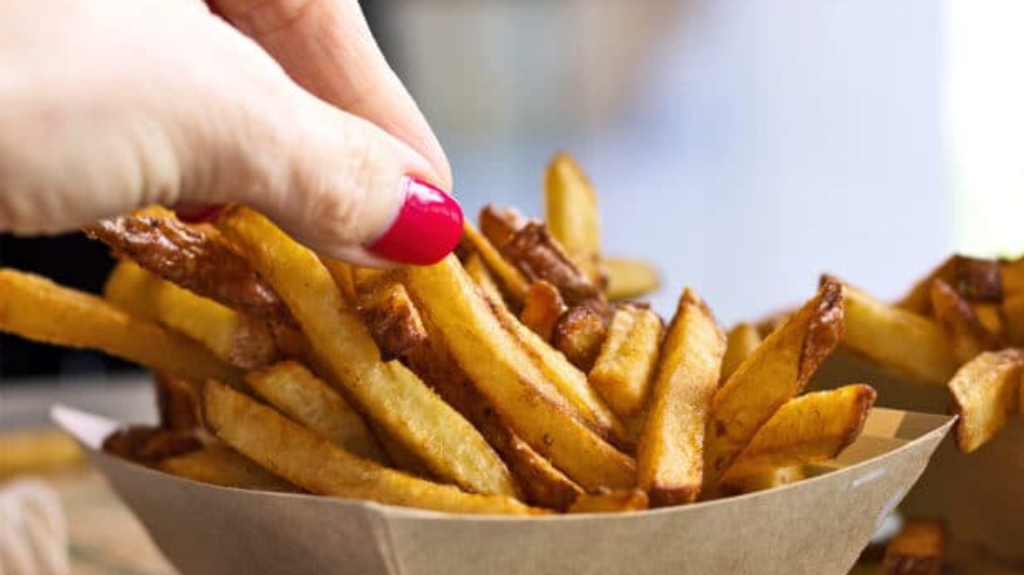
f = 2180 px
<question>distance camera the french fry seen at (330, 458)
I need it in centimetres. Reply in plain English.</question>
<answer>I'd say 35.9 centimetres.</answer>
